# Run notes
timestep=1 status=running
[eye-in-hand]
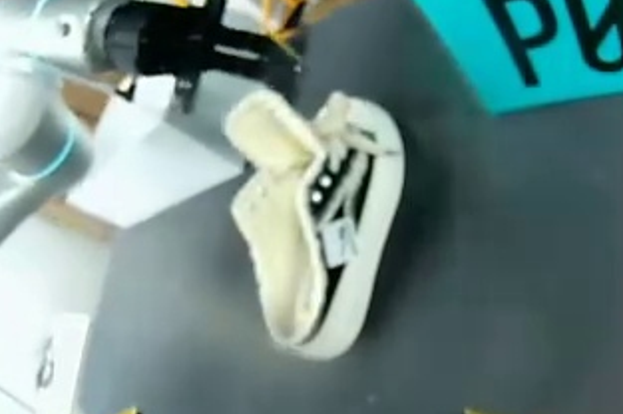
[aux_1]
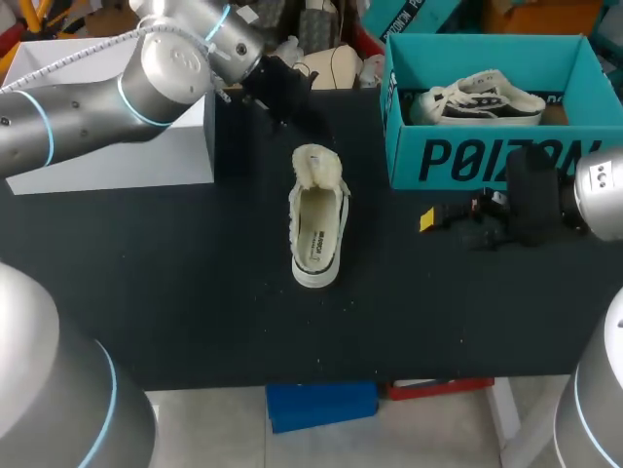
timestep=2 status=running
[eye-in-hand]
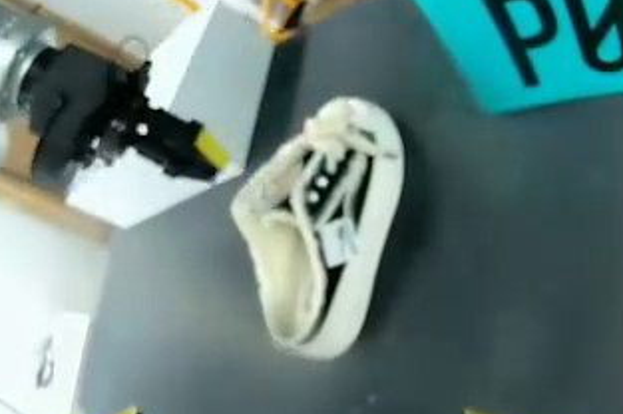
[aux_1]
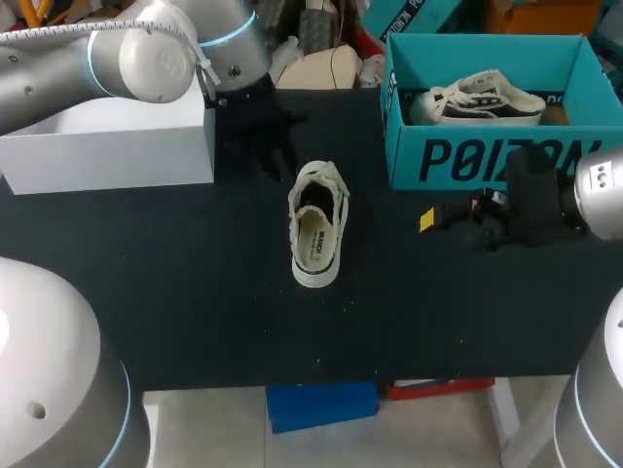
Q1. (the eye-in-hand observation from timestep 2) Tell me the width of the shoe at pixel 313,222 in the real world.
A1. ~135 millimeters

